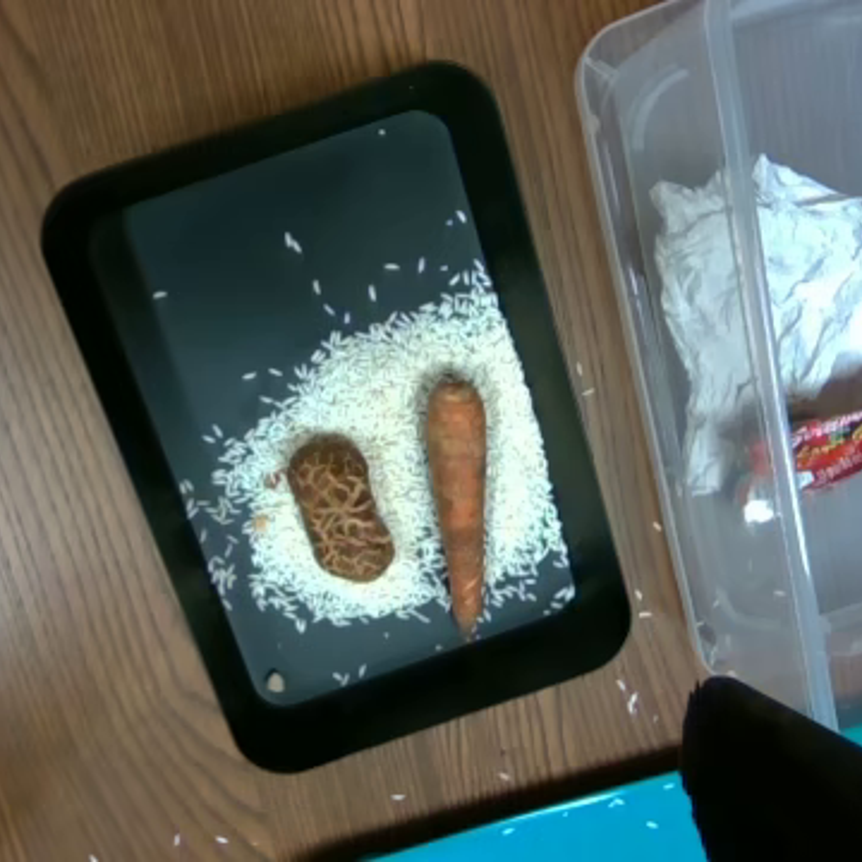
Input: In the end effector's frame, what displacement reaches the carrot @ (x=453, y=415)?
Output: right: 0.059 metres / down: 0.068 metres / forward: 0.234 metres
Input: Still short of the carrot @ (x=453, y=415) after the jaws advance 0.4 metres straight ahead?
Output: no
